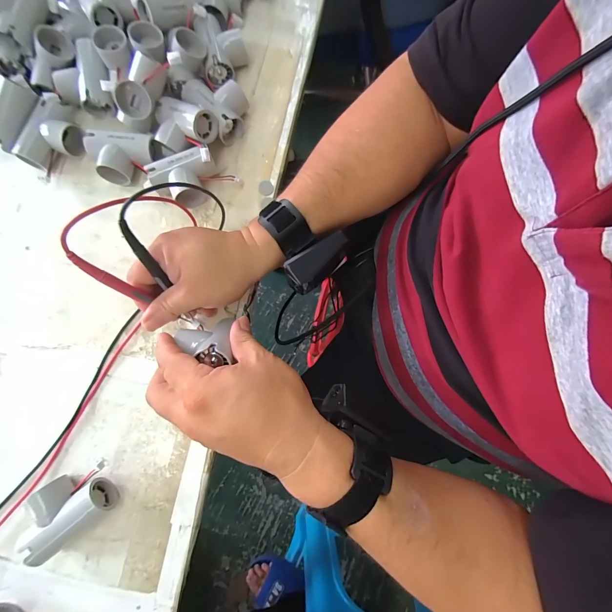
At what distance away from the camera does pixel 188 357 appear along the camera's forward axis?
0.232 m

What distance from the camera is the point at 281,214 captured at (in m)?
0.280

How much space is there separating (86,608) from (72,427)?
16.7 cm

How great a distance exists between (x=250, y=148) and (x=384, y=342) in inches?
11.17

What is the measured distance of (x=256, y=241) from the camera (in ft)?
0.917

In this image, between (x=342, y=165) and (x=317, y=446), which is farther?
(x=342, y=165)

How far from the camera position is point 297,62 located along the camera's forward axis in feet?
1.321

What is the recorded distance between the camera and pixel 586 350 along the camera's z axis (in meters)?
0.164

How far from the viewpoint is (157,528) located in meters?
0.299

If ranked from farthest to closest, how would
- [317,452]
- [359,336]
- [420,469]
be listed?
1. [359,336]
2. [420,469]
3. [317,452]

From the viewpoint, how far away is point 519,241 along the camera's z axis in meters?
0.197

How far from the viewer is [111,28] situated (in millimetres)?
339

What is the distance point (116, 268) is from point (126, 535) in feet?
0.902

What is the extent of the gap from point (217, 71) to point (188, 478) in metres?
0.469

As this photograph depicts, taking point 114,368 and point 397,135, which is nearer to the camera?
point 397,135

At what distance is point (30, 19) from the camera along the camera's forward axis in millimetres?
348

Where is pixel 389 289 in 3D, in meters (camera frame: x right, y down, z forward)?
(0.087, -0.017, 0.315)

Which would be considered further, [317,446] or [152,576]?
[152,576]

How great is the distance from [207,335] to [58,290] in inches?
8.01

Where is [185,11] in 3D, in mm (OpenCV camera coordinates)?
(-143, -351, 360)

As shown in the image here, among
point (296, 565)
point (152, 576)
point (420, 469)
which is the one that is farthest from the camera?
point (296, 565)

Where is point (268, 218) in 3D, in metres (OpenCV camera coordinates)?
(-0.035, -0.081, 0.282)

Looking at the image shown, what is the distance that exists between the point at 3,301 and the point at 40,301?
41mm
